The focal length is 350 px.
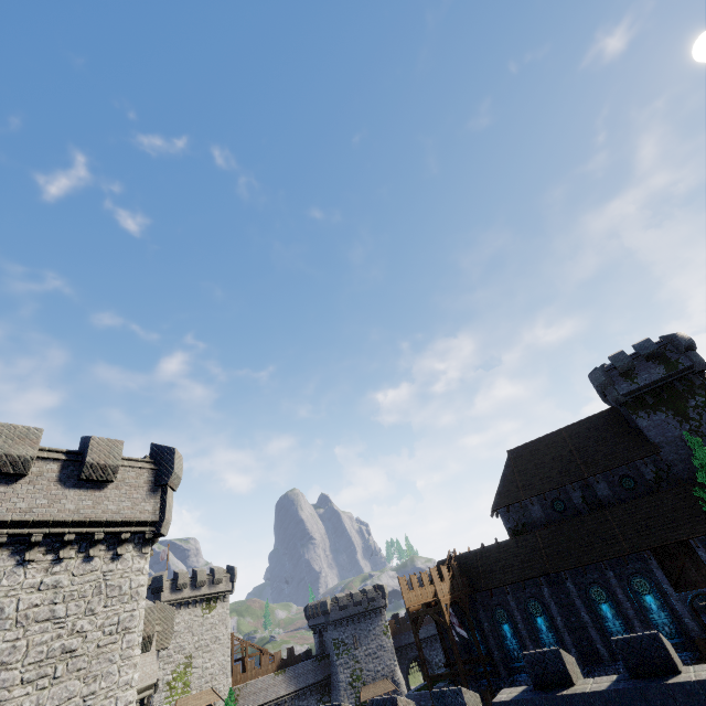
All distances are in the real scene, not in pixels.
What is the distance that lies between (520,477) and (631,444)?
10.2 m

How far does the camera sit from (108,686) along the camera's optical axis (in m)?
12.5

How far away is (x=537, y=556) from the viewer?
3044 centimetres

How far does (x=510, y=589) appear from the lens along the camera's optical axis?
30344mm

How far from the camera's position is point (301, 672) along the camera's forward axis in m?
50.2

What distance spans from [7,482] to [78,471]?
2.20m

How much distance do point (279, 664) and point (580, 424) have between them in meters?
51.6

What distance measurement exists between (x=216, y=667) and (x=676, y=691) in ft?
168

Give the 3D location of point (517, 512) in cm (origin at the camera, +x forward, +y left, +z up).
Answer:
(3478, -1625, -1571)

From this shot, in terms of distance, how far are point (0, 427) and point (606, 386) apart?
42244mm

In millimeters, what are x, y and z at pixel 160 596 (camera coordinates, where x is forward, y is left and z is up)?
(42000, 22903, -28941)

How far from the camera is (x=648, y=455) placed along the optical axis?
2983 centimetres

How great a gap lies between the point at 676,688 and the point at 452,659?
93.0 feet

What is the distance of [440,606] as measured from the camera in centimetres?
2709

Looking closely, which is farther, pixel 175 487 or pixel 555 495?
pixel 555 495

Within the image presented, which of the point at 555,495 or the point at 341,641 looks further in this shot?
the point at 341,641

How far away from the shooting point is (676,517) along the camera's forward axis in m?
26.1

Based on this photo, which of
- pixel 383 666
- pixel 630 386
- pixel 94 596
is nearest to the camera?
pixel 94 596

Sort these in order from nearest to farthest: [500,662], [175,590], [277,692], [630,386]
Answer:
[500,662] → [630,386] → [175,590] → [277,692]

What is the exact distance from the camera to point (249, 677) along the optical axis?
1854 inches

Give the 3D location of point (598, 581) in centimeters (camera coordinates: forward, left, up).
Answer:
(2727, -1896, -1768)

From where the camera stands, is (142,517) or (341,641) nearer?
(142,517)

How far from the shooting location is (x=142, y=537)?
1568cm
